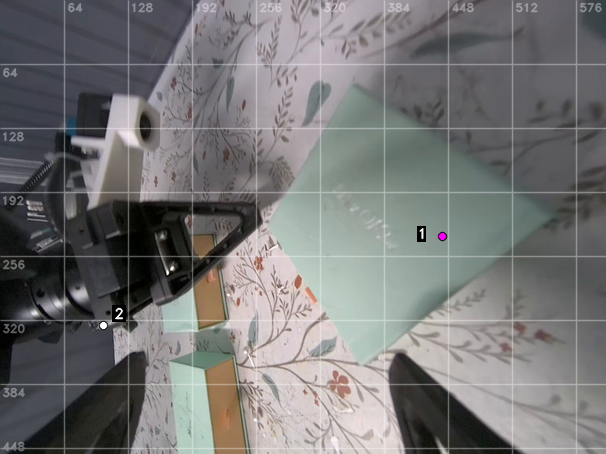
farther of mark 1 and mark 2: mark 2
